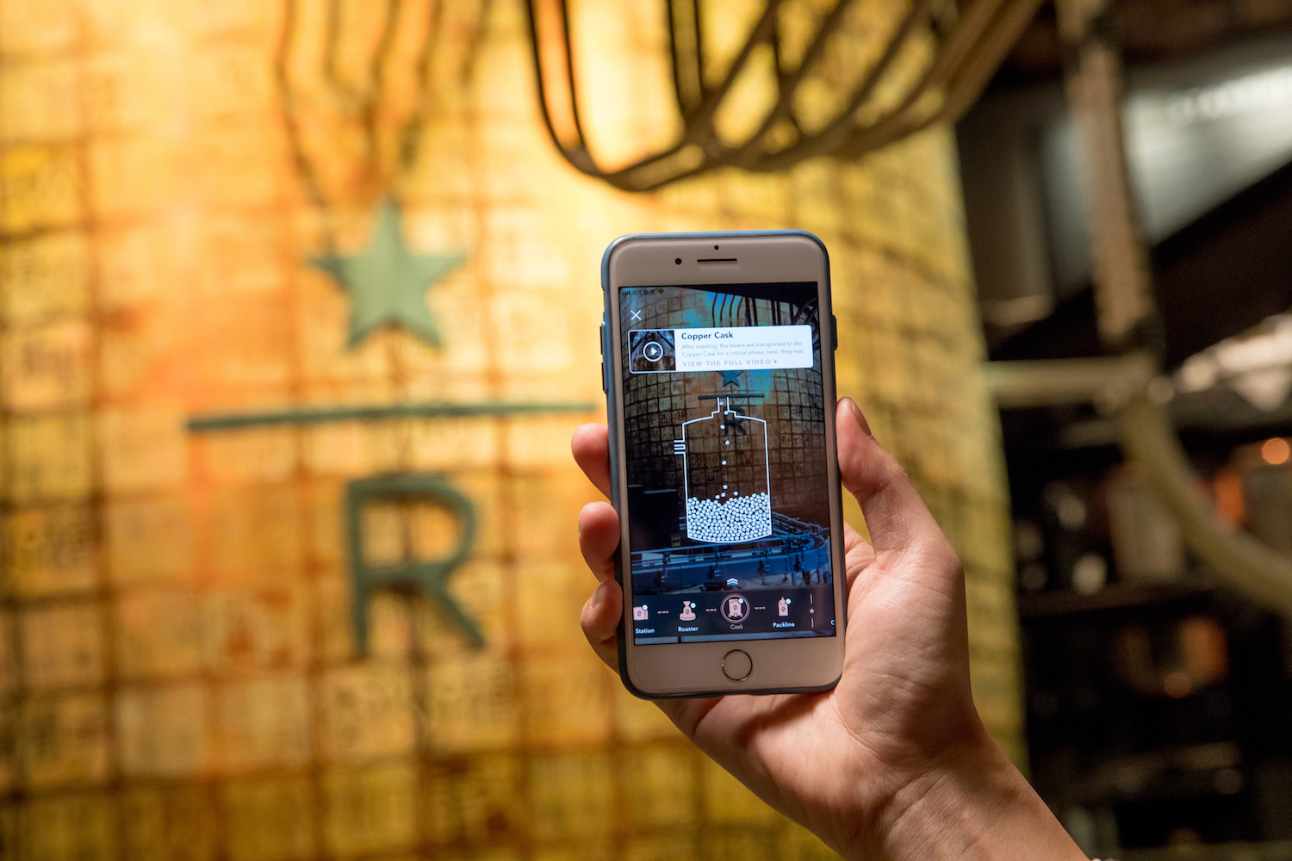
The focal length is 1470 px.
How wide is the white iphone at (x=725, y=463) from the gripper's point of view, in cm? Roughly is fine.
Answer: 8 cm
Tell me the width of the phone case at (x=612, y=435) in the real world. Measure in cm. Roughly is fine.
Answer: 8 cm
Work out how long the phone case at (x=612, y=435) is. Measure in cm. Roughly is fine.
Answer: 16 cm
Give me the range from the camera to the white iphone at (x=725, y=463). Measure in cm. Roughly is fine.
Answer: 50 cm
What does the white iphone at (x=725, y=463) measure lengthwise, in cm? Roughly is fine.
Answer: 16 cm
